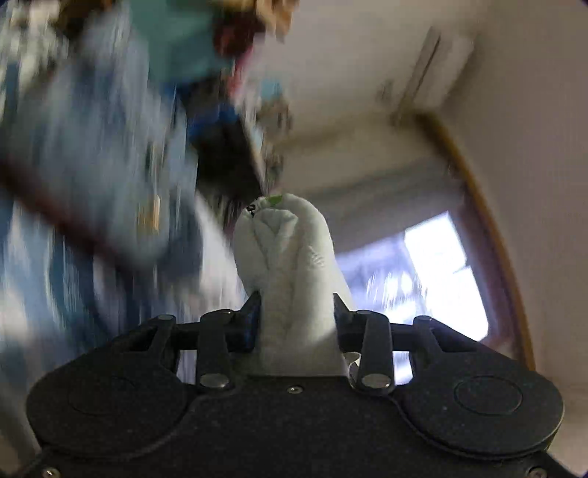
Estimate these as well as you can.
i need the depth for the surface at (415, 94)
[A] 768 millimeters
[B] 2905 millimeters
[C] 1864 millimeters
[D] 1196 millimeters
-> [C]
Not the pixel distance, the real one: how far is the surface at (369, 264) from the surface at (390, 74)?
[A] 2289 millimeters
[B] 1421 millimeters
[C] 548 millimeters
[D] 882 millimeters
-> [B]
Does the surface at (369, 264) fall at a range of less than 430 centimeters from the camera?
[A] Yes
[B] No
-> [A]
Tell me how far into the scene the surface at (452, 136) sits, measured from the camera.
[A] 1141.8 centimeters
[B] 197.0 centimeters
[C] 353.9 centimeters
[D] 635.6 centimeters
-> [B]
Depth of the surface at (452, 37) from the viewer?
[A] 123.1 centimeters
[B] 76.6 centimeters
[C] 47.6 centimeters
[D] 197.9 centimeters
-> [A]
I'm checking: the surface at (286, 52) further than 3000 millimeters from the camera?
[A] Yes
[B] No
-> [B]
